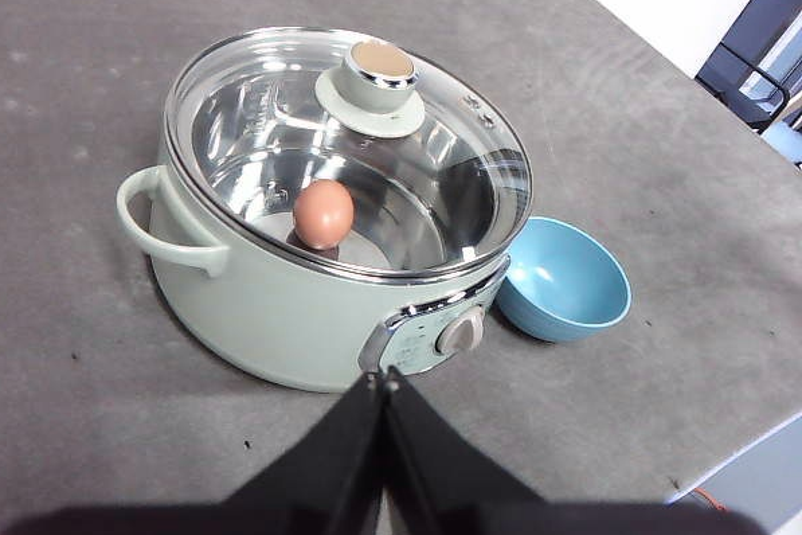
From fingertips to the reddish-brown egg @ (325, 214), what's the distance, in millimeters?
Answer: 293
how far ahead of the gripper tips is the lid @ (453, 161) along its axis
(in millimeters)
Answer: 356
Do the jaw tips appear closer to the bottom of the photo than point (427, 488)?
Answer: no
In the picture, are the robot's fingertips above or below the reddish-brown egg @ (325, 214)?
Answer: below
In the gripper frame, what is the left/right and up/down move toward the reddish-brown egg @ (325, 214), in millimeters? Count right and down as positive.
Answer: [-39, 43]
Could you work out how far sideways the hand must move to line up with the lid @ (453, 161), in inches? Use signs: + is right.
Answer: 2.2
